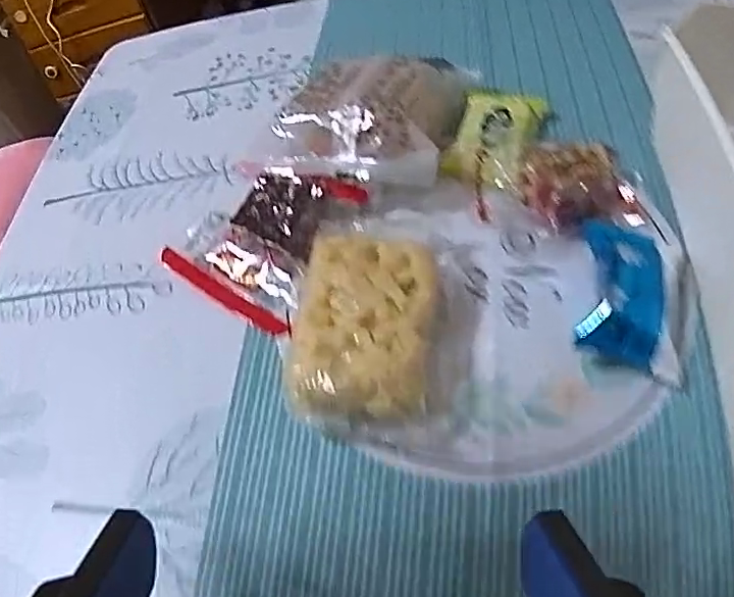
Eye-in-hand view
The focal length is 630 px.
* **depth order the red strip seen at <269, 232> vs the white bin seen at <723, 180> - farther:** the red strip
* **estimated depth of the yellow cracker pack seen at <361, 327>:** 26.4 cm
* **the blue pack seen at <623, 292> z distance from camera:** 25.3 cm
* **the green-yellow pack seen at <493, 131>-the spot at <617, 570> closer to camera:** the spot at <617, 570>
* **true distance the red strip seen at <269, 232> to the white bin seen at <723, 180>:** 22.0 cm
